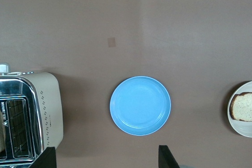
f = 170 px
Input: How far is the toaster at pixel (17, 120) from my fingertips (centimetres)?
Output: About 35.4 centimetres.
